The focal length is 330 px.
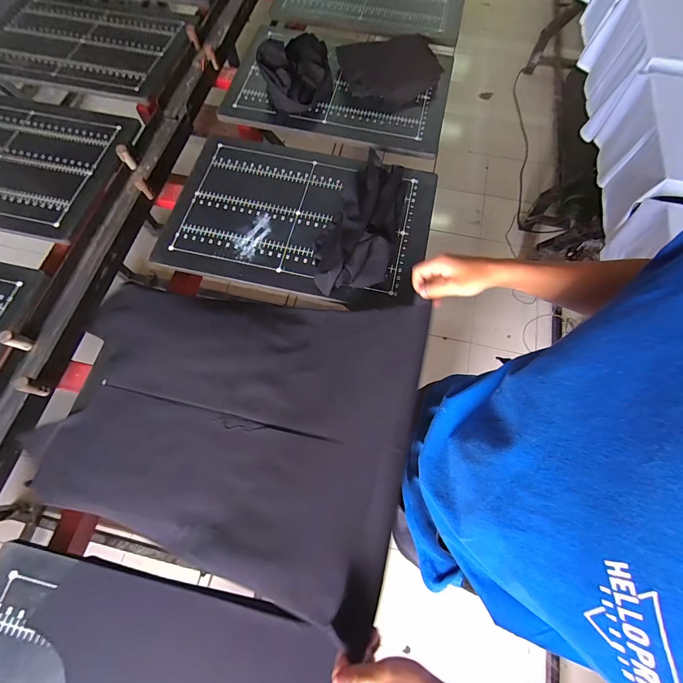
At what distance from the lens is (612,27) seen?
50.86 inches

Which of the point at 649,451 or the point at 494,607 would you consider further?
the point at 494,607

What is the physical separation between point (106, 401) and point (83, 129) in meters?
0.788

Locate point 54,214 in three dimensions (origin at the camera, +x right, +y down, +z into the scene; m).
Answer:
(-0.692, -0.305, 0.800)

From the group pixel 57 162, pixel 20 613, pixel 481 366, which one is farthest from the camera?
pixel 481 366

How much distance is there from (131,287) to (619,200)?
1394 millimetres

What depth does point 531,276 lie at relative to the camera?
0.479 metres

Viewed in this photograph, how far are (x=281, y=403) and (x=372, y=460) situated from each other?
0.619ft

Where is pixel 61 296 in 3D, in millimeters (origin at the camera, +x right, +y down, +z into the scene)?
(-608, -97, 723)

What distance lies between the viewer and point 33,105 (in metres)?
0.943

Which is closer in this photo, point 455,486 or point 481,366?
point 455,486

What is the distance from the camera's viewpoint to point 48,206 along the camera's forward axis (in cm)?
80.7

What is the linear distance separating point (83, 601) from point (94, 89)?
1285 mm

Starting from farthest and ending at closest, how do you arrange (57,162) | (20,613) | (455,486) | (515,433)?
(57,162), (20,613), (455,486), (515,433)

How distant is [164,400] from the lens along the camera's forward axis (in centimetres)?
62.7

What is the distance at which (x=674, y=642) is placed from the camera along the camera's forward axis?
17.4 cm

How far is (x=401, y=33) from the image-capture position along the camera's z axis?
1119 mm

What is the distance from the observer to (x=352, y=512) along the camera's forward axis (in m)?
0.519

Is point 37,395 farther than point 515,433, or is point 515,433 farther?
point 37,395

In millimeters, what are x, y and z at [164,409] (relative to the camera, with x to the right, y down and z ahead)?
(-330, 127, 620)

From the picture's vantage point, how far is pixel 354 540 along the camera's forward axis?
49.6cm

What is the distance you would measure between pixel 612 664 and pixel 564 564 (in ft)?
0.170

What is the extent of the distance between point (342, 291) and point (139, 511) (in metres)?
0.548
